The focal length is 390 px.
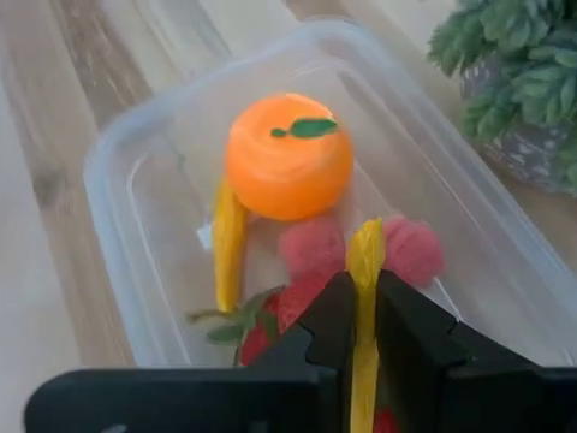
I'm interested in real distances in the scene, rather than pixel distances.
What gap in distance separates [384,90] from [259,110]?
8.4cm

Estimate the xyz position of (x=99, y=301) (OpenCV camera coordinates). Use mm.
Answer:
(-88, 40, 192)

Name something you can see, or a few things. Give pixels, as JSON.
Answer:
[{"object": "clear tupperware", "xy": [122, 229]}]

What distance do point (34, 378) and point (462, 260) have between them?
0.645ft

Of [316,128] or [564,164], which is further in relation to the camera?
[316,128]

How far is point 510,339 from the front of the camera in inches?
5.81

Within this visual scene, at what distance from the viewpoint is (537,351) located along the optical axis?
144 mm

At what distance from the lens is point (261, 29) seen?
9.41 inches

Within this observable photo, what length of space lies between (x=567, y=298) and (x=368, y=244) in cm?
10.9

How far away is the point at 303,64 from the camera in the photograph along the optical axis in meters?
0.222

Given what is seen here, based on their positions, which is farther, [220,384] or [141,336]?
[141,336]

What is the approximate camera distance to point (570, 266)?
153mm

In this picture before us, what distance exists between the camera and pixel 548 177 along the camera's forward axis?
14.2cm

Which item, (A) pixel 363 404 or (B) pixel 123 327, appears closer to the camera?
(A) pixel 363 404

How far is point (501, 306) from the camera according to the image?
6.02 inches

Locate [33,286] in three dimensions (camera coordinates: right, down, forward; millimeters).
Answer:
(-124, 34, 202)

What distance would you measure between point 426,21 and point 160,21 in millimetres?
166

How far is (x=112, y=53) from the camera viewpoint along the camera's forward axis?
0.256 m
